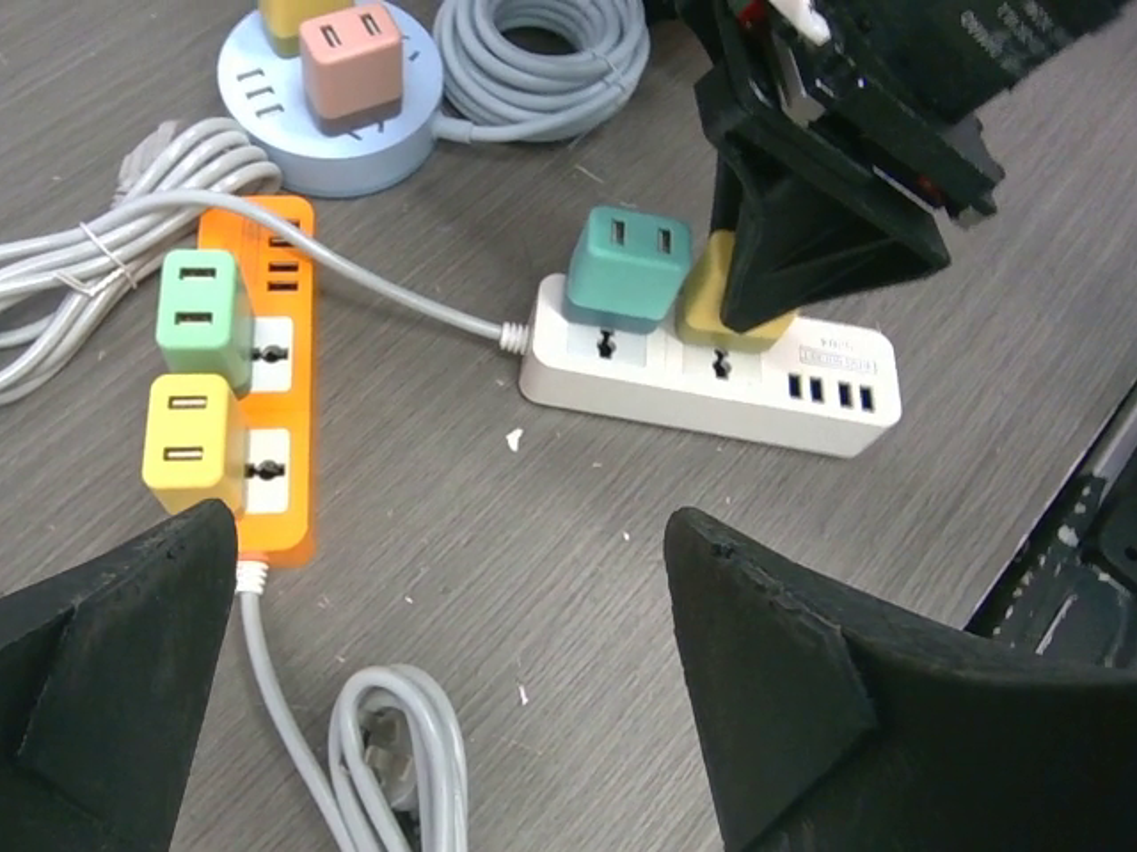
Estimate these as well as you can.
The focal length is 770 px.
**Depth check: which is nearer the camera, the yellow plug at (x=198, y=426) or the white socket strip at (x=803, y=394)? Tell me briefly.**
Looks like the yellow plug.

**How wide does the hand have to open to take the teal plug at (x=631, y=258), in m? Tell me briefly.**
I'd say 0.04 m.

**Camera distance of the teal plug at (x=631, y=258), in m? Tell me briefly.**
Looks like 0.28 m.

